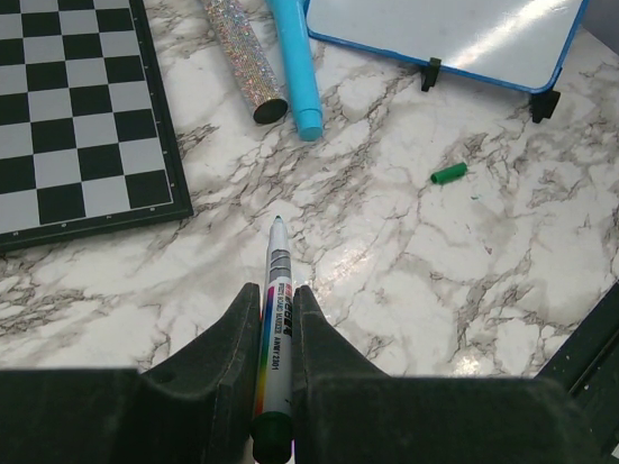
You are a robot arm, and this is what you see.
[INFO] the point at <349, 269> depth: 16.0 inches
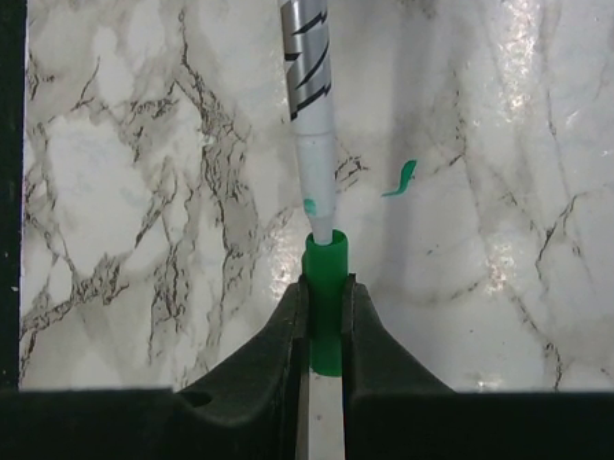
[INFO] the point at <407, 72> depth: 6.8 inches
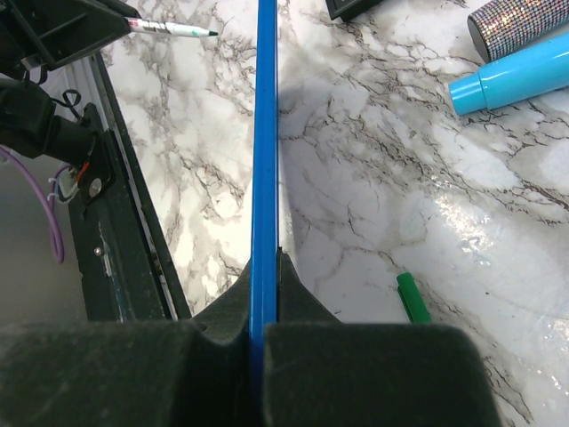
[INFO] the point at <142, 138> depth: 19.4 inches
